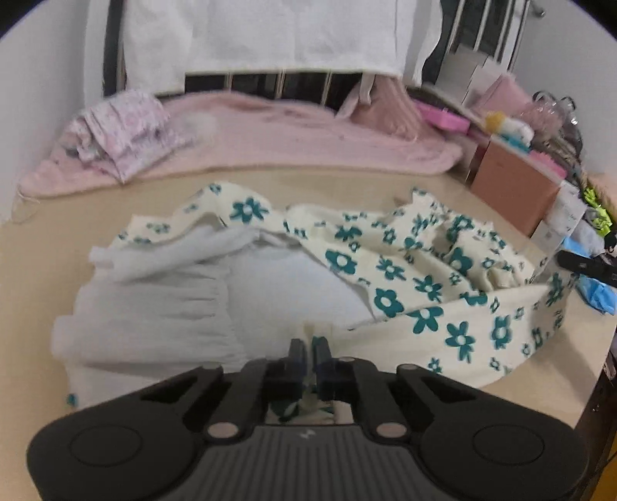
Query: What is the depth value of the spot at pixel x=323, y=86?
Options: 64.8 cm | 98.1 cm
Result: 64.8 cm
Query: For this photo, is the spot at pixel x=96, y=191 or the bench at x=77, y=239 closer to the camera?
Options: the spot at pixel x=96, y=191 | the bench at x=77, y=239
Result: the bench at x=77, y=239
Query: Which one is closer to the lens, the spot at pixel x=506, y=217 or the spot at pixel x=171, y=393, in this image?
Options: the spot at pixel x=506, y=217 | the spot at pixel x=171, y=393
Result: the spot at pixel x=171, y=393
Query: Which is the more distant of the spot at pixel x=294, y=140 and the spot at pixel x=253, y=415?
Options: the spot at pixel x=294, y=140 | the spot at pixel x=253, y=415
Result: the spot at pixel x=294, y=140
